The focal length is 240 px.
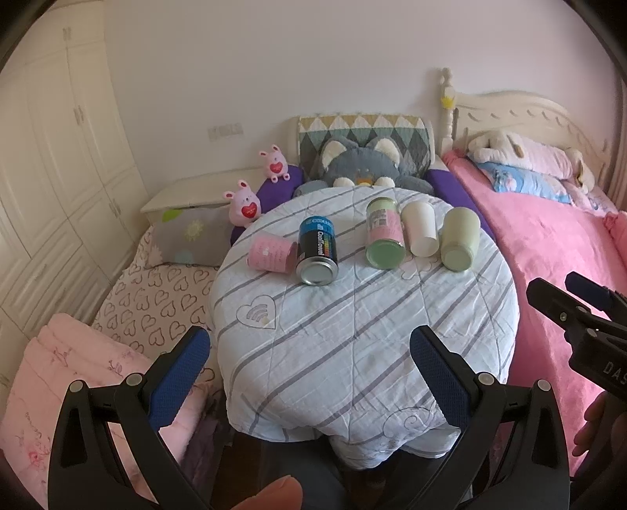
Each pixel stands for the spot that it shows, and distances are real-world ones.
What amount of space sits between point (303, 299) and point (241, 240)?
0.218 meters

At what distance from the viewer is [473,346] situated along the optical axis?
0.840ft

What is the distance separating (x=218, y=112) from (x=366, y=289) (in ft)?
4.772

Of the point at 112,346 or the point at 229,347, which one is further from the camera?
the point at 112,346

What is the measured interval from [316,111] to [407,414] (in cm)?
137.4

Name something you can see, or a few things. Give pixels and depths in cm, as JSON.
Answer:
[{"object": "quilt-covered bench", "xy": [352, 353], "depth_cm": 28.9}, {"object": "white paper cup", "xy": [420, 228], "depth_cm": 37.6}]

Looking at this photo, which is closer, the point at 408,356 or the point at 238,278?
the point at 408,356

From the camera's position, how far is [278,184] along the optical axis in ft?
3.271

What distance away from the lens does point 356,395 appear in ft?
0.813

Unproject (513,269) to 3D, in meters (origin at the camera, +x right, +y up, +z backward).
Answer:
(0.633, -0.035, -0.545)

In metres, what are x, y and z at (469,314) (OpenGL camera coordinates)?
(0.241, -0.084, -0.294)

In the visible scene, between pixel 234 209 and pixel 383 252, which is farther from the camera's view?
pixel 234 209

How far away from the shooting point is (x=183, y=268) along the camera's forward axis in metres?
1.109

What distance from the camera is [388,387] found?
0.248 metres

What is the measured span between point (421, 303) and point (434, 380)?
276 mm

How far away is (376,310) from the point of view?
33.3cm

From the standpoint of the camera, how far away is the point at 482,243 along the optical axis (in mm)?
399

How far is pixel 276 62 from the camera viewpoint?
3.257 ft
